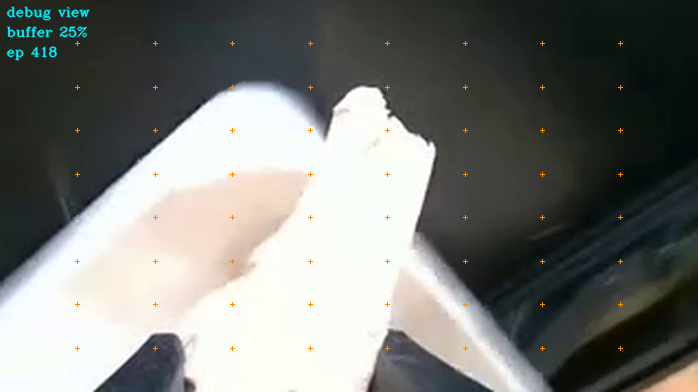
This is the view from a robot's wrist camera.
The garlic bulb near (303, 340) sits 9.6 cm from the camera.
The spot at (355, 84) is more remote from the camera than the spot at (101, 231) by 3.3 cm.
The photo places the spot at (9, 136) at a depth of 23.5 cm.
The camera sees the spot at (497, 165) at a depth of 27.7 cm.
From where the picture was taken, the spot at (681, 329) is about 30.7 cm away.
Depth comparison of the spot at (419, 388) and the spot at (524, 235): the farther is the spot at (524, 235).
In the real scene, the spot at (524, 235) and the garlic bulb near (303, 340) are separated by 20.9 cm, point to point.
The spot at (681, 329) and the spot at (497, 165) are 10.5 cm apart.
